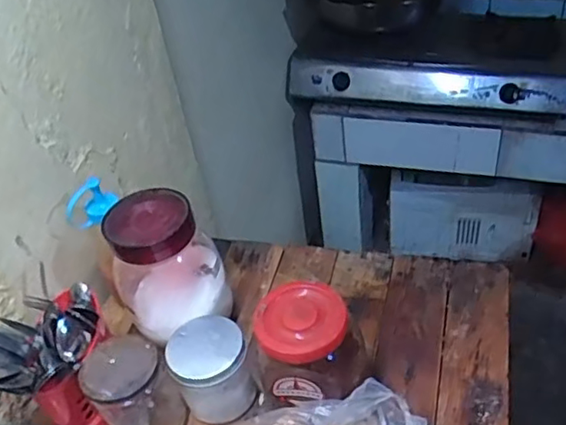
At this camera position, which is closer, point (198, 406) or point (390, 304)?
point (198, 406)

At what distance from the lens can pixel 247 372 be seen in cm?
69.8

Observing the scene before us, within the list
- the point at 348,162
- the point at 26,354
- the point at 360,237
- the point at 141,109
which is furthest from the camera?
the point at 360,237

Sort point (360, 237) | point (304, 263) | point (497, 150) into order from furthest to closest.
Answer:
1. point (360, 237)
2. point (497, 150)
3. point (304, 263)

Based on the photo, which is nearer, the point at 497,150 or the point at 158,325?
the point at 158,325

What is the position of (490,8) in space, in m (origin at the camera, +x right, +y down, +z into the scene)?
(0.559, -0.550, 1.562)

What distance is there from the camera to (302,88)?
61.74 inches

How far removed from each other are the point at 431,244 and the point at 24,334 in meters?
1.383

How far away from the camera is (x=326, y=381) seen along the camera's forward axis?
0.656 m

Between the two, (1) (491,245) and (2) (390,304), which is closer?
(2) (390,304)

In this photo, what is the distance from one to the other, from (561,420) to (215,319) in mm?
1127

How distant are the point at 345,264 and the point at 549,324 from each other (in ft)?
3.294

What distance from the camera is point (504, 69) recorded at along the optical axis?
1370 millimetres

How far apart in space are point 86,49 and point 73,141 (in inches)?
4.99

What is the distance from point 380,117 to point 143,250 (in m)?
0.956

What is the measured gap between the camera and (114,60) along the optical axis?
921mm

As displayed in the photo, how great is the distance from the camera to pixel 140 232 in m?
0.701

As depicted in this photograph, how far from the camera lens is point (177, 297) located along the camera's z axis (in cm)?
77.1

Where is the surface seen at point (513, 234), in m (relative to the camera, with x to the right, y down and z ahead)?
(0.714, 0.068, 1.761)

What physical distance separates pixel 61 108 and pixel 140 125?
182 millimetres

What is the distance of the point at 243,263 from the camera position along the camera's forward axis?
928mm

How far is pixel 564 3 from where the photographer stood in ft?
5.081

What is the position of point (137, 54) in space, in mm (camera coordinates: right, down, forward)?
(-222, -244, 970)
